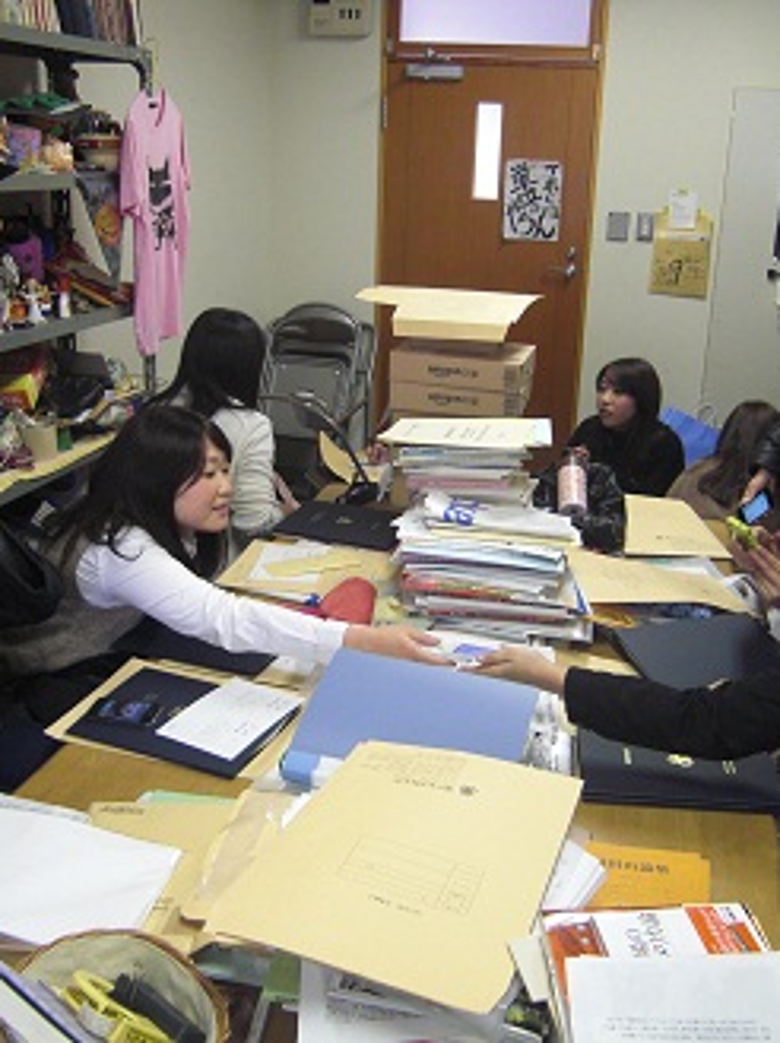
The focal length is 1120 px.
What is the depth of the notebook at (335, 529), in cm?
263.4
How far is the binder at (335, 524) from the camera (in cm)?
263.4
